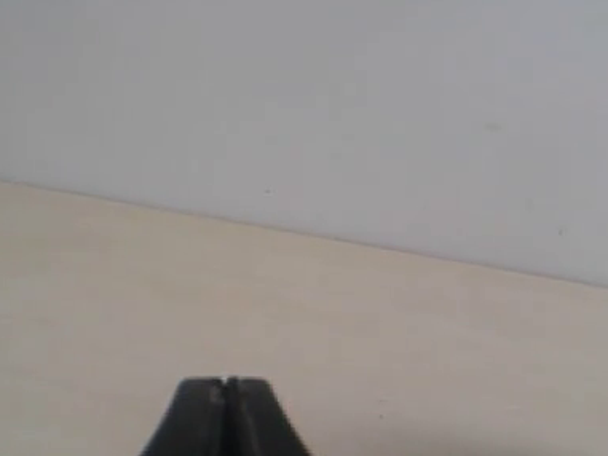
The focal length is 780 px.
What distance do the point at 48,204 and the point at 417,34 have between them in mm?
327

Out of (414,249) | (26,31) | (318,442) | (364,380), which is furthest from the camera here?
(414,249)

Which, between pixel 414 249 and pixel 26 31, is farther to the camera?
pixel 414 249

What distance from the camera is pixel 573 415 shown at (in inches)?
20.08

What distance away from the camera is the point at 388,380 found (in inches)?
19.91

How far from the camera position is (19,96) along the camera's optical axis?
621 millimetres

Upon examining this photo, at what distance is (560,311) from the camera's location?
0.63 metres

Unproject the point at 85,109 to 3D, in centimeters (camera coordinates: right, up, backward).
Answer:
(-17.7, 9.7, -62.4)

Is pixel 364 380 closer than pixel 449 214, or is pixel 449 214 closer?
pixel 364 380

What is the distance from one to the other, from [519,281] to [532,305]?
3.7cm

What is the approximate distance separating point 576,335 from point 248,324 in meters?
0.24

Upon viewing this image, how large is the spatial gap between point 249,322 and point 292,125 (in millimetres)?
172

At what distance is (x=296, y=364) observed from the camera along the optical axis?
50.4 cm

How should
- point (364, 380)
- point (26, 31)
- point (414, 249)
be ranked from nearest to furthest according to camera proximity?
point (364, 380) < point (26, 31) < point (414, 249)

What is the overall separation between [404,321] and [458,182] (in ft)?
0.43

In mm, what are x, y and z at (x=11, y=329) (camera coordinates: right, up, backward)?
(-185, -64, -483)

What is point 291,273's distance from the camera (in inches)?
24.12

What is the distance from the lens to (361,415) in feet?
1.54

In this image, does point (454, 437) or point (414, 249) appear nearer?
point (454, 437)

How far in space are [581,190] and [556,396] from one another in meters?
0.19

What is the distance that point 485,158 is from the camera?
0.63m

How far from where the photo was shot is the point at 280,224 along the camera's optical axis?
0.67 metres

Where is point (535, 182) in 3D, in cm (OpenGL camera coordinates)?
(17.9, 3.6, -63.9)
